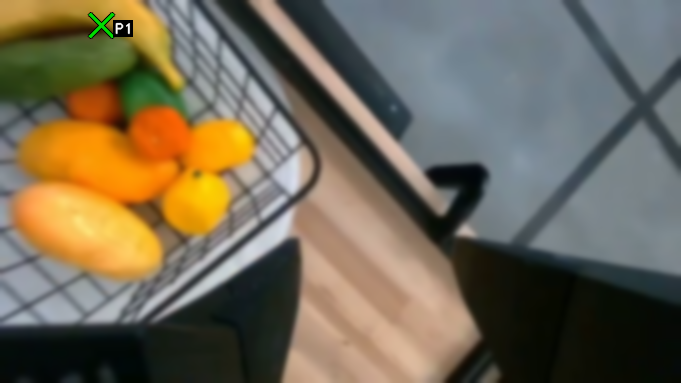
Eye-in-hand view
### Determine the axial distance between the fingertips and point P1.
19.6 centimeters

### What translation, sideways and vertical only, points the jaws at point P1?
Left 20.1 centimeters; up 8.4 centimeters

